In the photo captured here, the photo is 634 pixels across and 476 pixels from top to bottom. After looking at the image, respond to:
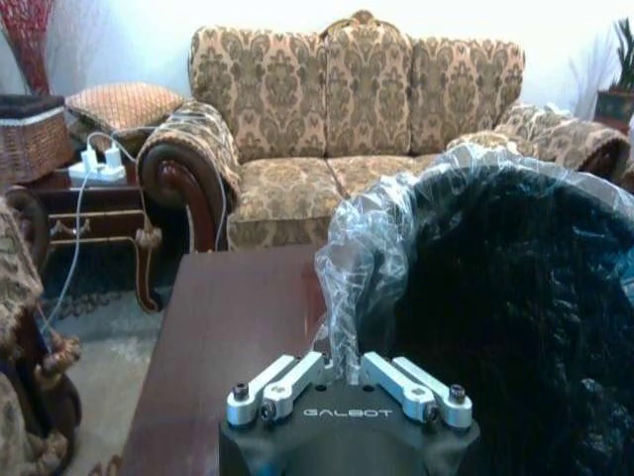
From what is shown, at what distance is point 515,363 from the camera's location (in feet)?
0.874

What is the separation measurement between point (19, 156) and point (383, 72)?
1.765m

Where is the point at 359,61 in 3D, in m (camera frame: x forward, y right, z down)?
(1.886, 0.228, -0.779)

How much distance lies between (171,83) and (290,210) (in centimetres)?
117.7

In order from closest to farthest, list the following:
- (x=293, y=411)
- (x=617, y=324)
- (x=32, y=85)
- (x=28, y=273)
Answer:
1. (x=293, y=411)
2. (x=617, y=324)
3. (x=28, y=273)
4. (x=32, y=85)

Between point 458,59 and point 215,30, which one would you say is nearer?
point 215,30

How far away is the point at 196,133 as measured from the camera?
1363 mm

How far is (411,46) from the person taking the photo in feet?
6.425

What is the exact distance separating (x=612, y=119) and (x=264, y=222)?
8.699 feet

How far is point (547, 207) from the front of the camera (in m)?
0.233

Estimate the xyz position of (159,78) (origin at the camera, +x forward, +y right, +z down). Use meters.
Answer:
(1.970, -0.983, -0.737)

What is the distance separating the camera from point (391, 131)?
6.508 ft

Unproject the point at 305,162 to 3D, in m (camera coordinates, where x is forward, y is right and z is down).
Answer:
(1.820, -0.083, -0.327)

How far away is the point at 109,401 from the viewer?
3.954 ft

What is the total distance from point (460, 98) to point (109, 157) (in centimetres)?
192.0

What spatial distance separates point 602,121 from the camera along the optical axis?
234.5cm

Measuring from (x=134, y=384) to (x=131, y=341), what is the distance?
8.50 inches

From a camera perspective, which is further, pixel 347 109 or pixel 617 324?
pixel 347 109

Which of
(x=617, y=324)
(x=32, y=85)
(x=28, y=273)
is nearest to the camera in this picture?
(x=617, y=324)

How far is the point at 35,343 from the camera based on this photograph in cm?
85.3

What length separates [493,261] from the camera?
0.256 m

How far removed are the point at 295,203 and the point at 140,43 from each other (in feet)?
4.285

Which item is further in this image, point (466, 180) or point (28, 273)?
point (28, 273)
